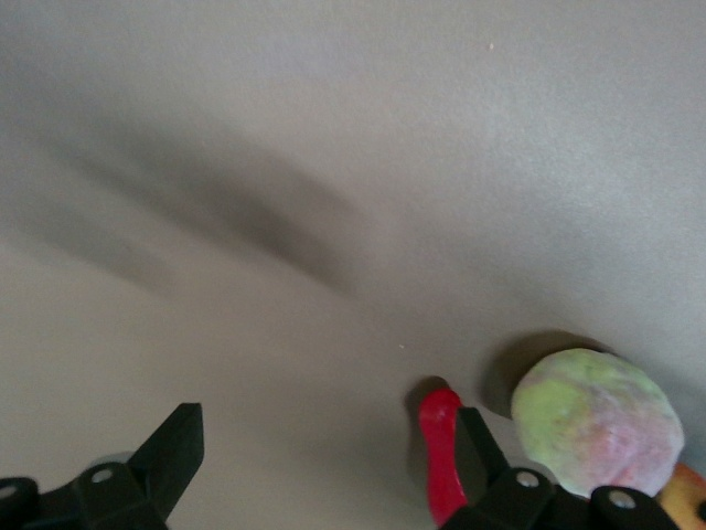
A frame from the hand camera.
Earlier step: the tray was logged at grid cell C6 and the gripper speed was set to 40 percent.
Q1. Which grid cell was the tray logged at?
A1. The tray was logged at grid cell C6.

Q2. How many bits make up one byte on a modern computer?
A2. Eight bits

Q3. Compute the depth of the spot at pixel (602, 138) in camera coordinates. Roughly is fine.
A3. approximately 19 centimetres

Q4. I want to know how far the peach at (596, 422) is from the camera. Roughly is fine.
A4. approximately 20 centimetres

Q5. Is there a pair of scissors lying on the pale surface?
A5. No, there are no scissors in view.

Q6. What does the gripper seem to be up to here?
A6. Possibly reaching for fruit-like or vegetable-like items

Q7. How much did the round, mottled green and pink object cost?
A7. Can't tell from the photo

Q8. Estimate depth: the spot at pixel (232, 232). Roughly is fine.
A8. approximately 21 centimetres

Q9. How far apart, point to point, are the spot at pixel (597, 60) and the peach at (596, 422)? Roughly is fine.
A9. approximately 16 centimetres

